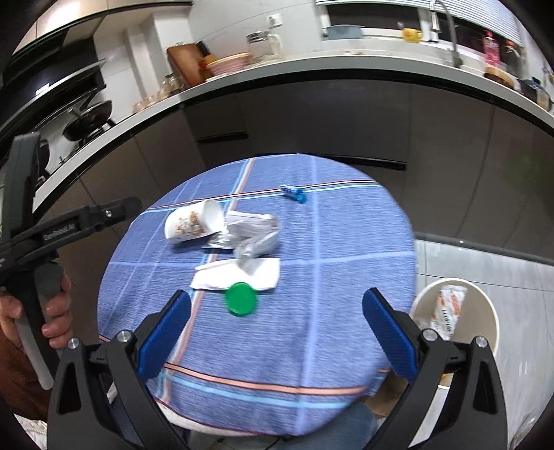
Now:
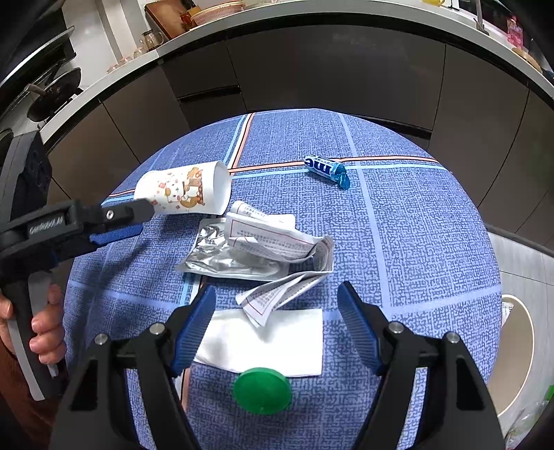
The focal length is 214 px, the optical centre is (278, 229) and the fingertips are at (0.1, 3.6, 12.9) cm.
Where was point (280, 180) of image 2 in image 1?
[265, 199]
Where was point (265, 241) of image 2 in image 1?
[249, 222]
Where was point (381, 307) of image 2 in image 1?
[313, 258]
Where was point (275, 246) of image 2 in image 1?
[254, 223]
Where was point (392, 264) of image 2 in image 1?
[323, 238]
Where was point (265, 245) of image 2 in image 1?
[249, 223]
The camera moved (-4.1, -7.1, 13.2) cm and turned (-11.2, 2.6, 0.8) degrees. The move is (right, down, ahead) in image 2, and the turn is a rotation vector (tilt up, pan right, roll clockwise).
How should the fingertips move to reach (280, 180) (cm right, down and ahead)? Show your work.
Match in image 1: (265, 199)
Lens distortion: small
Without the rotation = (265, 199) rotated by (11.2, -2.6, -0.8) degrees = (254, 155)
Parallax in x = 254 - 280 = -26 px
Pixels from centre = 254 - 278 = -24 px
Depth = (focal length * move right - pixels from centre * move ahead) / parallax = (214 * (-4.1) - (-24) * 13.2) / (-26) = (-877.4 - (-316.8)) / (-26) = -560.6 / (-26) = 21.6 cm
Right of the camera ~ 0.2 cm
Down from the camera ~ -5.1 cm
From the fingertips = (right, down, depth) - fingertips = (0.2, -5.1, 21.6) - (0.1, 3.6, 12.9) = (0.1, -8.7, 8.7) cm
Between the fingers? no
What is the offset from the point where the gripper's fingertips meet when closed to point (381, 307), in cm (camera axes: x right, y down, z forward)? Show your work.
Match in image 1: (313, 258)
Lens distortion: too large to triangulate
Depth by eye ~ 13.2 cm
Right of the camera ~ 7.4 cm
Down from the camera ~ 5.5 cm
From the fingertips = (right, down, depth) - fingertips = (7.4, 5.5, 13.2) - (0.1, 3.6, 12.9) = (7.3, 1.9, 0.3) cm
Between the fingers? no
